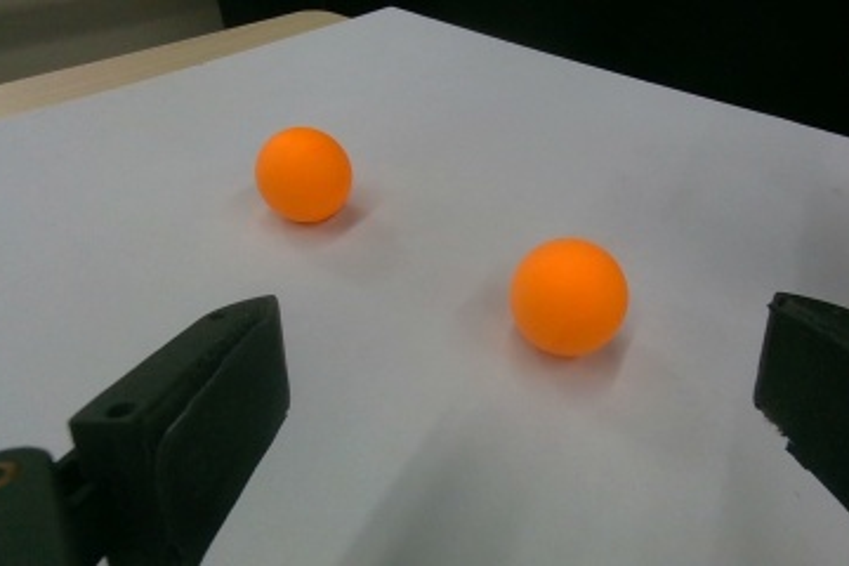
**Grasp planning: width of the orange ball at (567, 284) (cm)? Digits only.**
3.7

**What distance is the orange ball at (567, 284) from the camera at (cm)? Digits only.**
16.0

